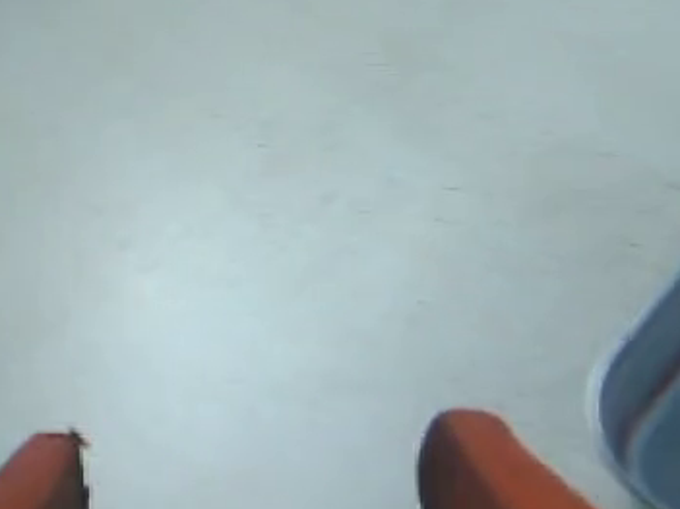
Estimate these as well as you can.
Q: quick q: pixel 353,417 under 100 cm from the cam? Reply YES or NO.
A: YES
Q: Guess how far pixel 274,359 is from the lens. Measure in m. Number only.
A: 0.455
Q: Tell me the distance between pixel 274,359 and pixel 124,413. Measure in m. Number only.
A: 0.078
